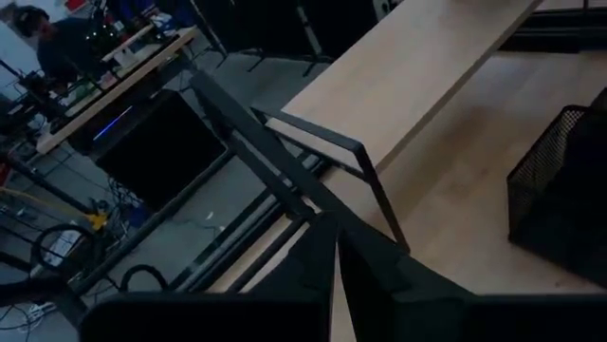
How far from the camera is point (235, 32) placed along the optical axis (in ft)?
10.679

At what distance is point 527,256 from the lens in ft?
1.013

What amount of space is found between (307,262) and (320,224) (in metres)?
0.027

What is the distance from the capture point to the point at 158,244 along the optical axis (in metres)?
1.854

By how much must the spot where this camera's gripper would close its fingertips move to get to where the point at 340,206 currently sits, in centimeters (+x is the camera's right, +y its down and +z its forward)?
(2.0, 0.9, 15.8)

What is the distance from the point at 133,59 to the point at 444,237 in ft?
7.766

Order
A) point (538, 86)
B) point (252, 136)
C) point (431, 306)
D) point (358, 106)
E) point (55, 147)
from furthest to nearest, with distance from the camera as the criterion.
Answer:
point (55, 147) > point (538, 86) > point (358, 106) > point (252, 136) > point (431, 306)

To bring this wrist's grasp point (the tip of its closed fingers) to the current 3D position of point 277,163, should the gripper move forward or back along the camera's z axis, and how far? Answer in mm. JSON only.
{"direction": "forward", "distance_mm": 160}

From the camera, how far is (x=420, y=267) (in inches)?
2.63

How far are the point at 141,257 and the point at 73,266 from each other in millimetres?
465

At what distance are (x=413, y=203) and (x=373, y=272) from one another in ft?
1.212

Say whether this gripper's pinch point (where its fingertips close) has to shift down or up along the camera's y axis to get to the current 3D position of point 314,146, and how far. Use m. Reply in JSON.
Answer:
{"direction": "up", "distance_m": 0.048}

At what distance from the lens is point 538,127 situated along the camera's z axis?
39.9 centimetres

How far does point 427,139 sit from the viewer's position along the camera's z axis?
0.476m

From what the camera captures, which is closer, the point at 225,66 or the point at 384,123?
the point at 384,123

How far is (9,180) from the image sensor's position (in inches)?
88.72

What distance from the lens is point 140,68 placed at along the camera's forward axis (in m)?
1.986

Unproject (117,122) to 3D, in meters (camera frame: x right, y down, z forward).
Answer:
(-1.218, -0.334, 1.964)

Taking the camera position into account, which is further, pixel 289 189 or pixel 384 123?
pixel 289 189

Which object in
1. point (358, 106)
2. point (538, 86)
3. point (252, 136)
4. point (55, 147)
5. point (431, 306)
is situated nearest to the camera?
point (431, 306)

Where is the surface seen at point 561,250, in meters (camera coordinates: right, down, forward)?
(0.250, 0.075, 0.296)

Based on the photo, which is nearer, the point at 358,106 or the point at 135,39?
the point at 358,106

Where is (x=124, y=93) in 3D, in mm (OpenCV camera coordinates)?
(-1219, -540, 2048)

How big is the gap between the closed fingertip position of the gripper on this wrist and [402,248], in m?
0.264

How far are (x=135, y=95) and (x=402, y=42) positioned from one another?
2.158m

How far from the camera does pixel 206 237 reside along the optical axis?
5.573ft

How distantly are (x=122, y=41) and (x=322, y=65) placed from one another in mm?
1430
